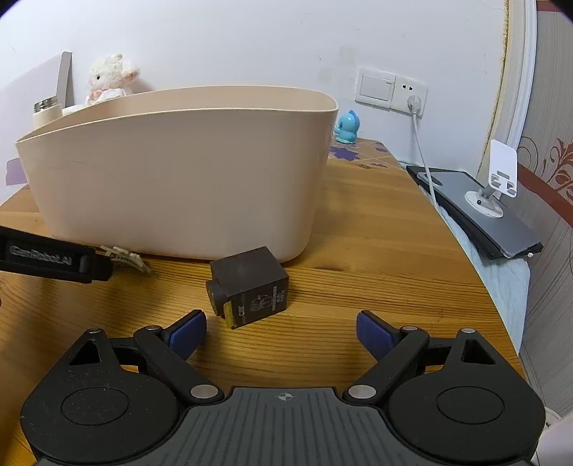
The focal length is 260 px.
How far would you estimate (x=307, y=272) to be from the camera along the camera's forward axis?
0.206m

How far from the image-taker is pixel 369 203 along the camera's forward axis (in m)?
0.309

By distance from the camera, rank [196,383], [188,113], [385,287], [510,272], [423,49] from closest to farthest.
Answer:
1. [196,383]
2. [188,113]
3. [385,287]
4. [510,272]
5. [423,49]

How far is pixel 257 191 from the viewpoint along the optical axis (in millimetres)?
148

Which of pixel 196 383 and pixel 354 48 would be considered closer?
pixel 196 383

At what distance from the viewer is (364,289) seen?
196 mm

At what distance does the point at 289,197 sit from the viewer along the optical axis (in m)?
0.154

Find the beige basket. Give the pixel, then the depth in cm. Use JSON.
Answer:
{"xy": [179, 179], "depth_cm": 14.1}

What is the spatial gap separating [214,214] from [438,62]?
2.126 feet

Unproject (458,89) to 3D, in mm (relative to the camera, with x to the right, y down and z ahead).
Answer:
(428, -401, 465)

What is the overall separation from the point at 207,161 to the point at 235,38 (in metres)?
0.531

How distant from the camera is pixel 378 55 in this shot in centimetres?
45.0

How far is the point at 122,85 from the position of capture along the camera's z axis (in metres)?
0.434

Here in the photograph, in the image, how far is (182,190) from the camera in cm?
14.6

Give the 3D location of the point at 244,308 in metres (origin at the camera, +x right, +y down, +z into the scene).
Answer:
(-0.024, 0.033, 0.152)

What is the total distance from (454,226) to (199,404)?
49.8cm

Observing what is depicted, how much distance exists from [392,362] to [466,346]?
3.2 cm

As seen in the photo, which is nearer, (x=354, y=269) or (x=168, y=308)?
(x=168, y=308)
